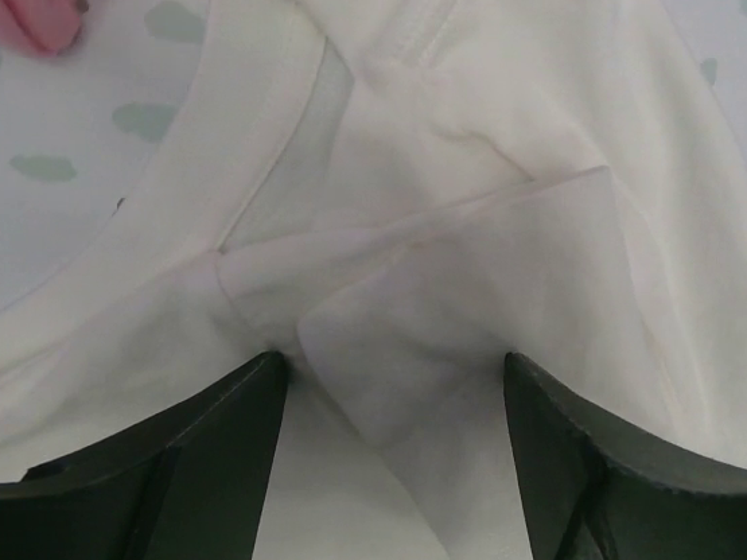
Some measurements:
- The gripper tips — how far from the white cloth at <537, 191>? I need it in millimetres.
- 62 millimeters
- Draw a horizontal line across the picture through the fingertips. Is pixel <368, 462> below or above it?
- below
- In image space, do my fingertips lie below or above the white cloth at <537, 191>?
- below
